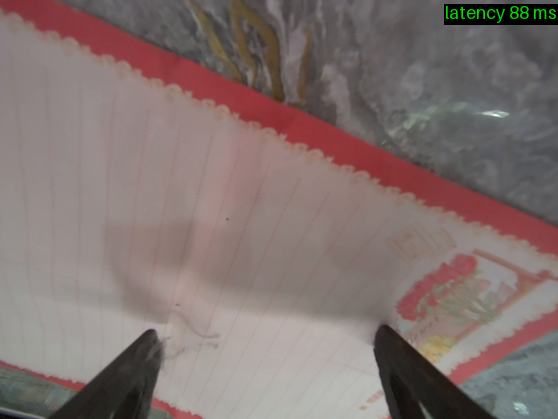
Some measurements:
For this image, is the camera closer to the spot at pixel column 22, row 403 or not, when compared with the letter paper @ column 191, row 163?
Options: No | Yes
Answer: No
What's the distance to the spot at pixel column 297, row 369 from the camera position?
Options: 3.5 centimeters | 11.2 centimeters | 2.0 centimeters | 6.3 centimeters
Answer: 11.2 centimeters
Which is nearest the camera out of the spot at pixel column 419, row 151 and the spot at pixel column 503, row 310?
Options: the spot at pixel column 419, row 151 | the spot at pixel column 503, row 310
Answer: the spot at pixel column 419, row 151
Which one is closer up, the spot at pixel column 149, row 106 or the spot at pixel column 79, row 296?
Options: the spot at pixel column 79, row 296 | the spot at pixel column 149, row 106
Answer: the spot at pixel column 149, row 106
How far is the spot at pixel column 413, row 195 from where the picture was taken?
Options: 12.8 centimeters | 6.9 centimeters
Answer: 6.9 centimeters
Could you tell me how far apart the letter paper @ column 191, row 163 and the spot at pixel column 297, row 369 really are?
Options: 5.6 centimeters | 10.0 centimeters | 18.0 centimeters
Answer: 10.0 centimeters
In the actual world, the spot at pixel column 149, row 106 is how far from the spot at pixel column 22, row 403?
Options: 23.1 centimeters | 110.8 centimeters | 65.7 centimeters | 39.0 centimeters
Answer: 23.1 centimeters
